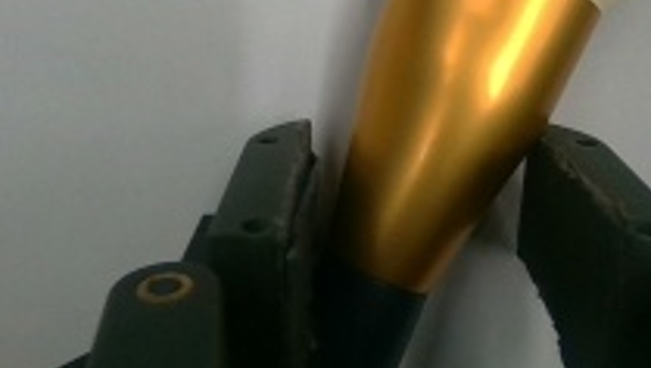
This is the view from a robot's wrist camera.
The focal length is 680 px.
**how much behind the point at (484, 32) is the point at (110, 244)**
0.032 m

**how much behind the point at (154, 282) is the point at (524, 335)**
0.047 m

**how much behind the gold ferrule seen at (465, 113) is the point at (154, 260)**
0.030 m

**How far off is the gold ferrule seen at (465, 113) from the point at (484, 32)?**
0.010 m

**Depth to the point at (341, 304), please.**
0.093 m

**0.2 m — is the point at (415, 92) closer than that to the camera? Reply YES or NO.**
YES

